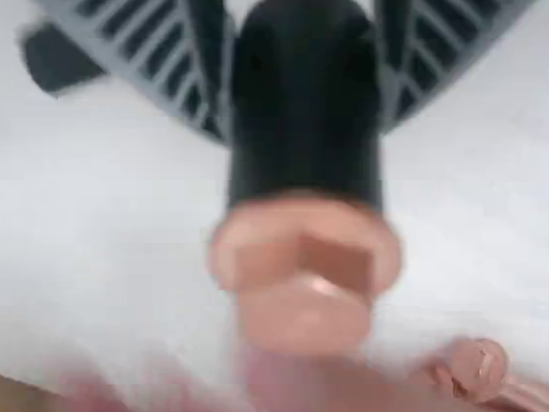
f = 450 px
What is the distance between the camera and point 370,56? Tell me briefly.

Roughly 0.12 m from the viewpoint.

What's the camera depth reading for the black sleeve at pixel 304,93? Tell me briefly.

Looks like 0.11 m.

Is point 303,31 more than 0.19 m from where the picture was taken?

nope

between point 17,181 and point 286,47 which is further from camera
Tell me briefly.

Farther: point 17,181

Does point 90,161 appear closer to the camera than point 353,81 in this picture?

nope

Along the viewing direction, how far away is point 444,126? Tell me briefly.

Roughly 0.29 m.

